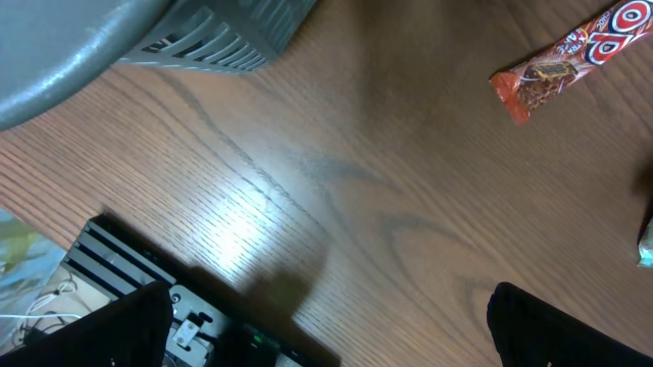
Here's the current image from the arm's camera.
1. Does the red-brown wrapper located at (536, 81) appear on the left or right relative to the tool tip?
Right
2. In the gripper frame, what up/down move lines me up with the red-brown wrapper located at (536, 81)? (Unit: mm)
24 mm up
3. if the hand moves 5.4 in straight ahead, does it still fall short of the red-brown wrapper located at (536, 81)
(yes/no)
Yes
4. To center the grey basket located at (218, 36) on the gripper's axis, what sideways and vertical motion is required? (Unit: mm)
47 mm left / 67 mm up
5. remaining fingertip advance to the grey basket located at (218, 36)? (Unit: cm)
Approximately 9 cm
